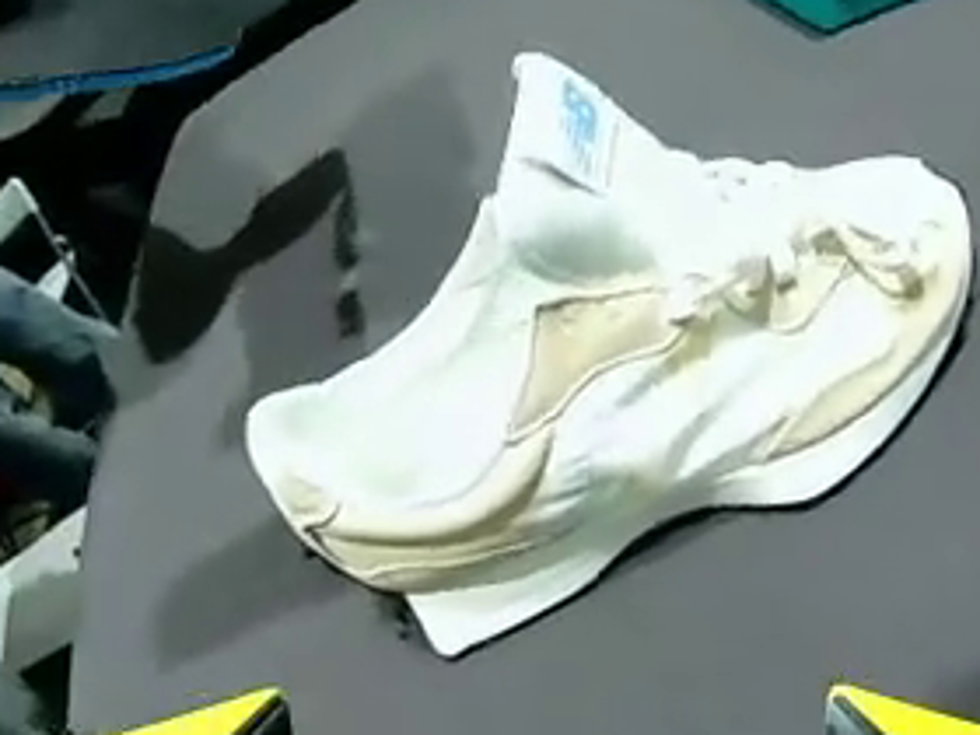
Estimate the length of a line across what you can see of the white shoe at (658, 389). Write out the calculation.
Actual size ~ 15.3 cm
Opposite edges: (467, 243), (804, 500)
Size in the image = sqrt((804 - 467)**2 + (500 - 243)**2) = 424 px
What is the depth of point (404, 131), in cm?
56.5
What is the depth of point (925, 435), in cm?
26.2
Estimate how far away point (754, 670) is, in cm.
24.5
